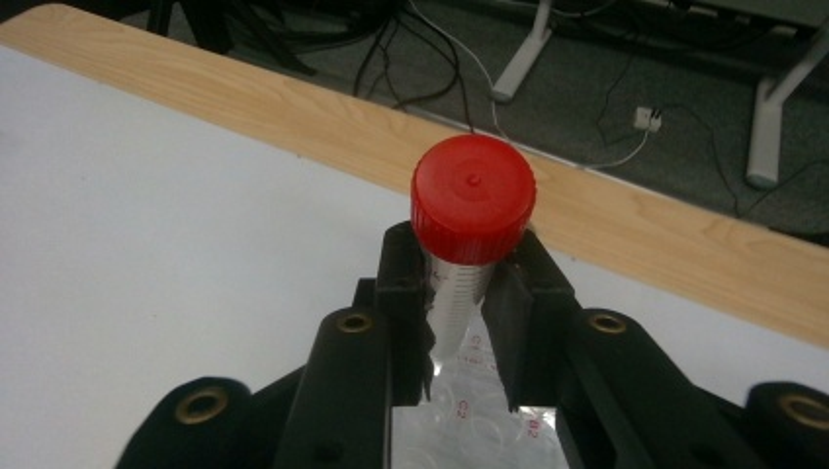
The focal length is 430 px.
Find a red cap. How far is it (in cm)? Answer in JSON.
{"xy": [474, 182], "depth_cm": 6.8}
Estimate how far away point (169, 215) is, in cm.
27.5
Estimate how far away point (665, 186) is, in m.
1.129
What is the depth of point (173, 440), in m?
0.051
